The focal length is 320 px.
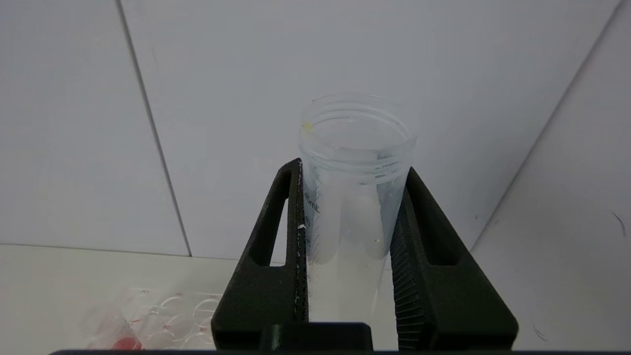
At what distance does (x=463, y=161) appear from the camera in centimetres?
35.1

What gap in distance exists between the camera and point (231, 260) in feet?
1.547

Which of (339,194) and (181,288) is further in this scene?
(181,288)

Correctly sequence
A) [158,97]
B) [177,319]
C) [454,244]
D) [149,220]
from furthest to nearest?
[149,220] → [177,319] → [158,97] → [454,244]

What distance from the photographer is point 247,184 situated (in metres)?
0.376

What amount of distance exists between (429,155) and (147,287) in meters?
0.398

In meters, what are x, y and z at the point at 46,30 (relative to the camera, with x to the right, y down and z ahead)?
(-0.229, -0.128, 0.269)

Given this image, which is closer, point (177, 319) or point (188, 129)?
point (188, 129)

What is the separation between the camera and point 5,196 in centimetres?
40.1

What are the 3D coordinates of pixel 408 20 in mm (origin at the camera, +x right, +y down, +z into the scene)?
(74, -131, 260)

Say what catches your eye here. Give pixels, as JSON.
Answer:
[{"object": "clear tube", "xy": [355, 163]}]

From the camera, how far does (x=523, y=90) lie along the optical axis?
0.298 m

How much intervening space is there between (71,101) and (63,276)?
0.857 feet

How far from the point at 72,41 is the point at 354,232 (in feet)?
1.029

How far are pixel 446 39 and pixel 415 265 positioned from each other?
25.0 cm

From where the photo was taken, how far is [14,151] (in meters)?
0.354

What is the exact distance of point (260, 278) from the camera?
77mm

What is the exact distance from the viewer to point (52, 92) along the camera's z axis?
1.003 feet
